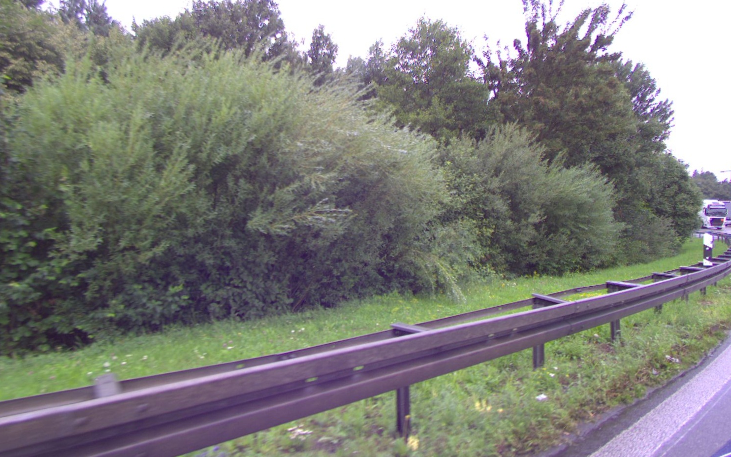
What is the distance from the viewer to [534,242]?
56.2ft

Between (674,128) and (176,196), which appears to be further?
(674,128)

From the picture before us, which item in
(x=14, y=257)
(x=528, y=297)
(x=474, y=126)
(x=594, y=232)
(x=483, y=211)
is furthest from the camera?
(x=474, y=126)

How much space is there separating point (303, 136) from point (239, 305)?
9.59 ft

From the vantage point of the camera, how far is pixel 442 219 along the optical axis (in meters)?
13.5

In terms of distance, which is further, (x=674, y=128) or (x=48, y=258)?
(x=674, y=128)

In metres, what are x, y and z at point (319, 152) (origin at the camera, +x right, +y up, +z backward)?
(-0.76, 1.21, -8.06)

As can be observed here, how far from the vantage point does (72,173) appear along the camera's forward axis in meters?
6.85

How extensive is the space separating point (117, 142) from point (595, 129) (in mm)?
20725

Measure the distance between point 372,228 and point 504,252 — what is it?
587 cm

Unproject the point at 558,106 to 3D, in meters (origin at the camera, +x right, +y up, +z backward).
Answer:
(7.22, 4.42, -19.08)

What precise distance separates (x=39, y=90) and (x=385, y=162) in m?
5.24

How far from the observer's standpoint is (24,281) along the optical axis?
19.6 ft

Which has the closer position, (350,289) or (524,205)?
(350,289)

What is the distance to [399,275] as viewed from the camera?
450 inches

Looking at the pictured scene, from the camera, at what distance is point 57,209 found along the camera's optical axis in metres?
6.69

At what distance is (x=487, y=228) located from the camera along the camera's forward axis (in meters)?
14.0

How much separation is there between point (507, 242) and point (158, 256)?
10.4 meters

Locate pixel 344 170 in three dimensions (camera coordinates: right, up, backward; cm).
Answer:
(-38, 100, -869)

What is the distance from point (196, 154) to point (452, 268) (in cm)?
589

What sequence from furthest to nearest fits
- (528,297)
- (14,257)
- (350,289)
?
(350,289), (528,297), (14,257)

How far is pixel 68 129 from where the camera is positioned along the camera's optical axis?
6.84m

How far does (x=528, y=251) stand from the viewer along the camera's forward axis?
16.4 metres
